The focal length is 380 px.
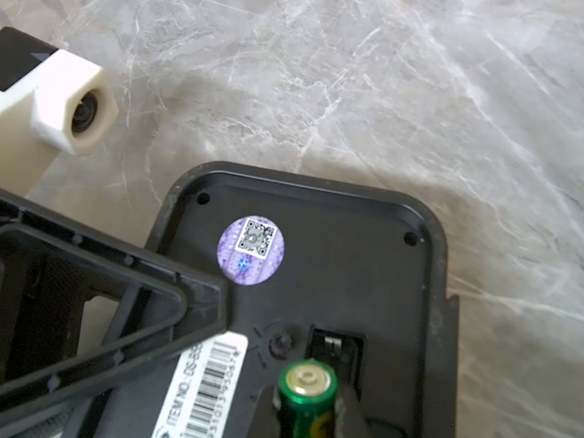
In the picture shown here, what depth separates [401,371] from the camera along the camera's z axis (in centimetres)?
11.4

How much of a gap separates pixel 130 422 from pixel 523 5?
27.3 centimetres

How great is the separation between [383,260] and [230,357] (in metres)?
0.058

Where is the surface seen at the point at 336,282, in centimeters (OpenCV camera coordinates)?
(1.5, 2.0, 13.0)

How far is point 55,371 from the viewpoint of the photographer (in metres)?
0.098

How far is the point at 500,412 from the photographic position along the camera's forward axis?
0.437ft

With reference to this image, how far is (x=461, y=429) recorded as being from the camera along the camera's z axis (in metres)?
0.135

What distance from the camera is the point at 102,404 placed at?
0.127m

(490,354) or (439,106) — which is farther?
(439,106)

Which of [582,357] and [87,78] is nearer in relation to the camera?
[582,357]

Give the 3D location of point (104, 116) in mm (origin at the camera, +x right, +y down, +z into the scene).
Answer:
(-87, -44, 176)

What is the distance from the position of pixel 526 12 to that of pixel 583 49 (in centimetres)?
4.0

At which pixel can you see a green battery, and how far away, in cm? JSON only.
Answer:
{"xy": [305, 412], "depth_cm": 8.1}

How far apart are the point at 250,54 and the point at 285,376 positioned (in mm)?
228

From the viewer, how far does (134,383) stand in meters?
0.128

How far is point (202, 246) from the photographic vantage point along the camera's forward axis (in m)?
0.144

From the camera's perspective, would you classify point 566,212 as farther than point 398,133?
No

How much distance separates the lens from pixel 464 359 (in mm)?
143
